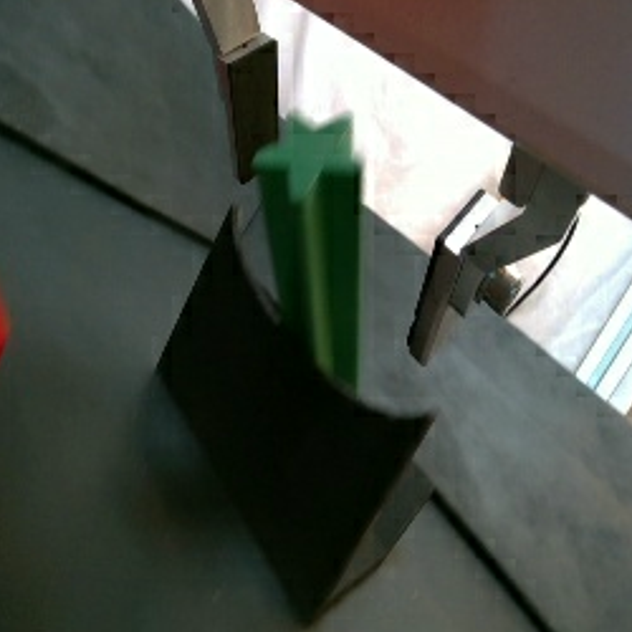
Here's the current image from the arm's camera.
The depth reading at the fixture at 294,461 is 157 millimeters.
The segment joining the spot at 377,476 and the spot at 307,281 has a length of 57 millimeters.
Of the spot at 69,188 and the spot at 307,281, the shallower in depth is the spot at 307,281.
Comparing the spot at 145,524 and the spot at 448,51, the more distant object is the spot at 145,524.
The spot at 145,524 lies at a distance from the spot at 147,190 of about 320 millimeters.
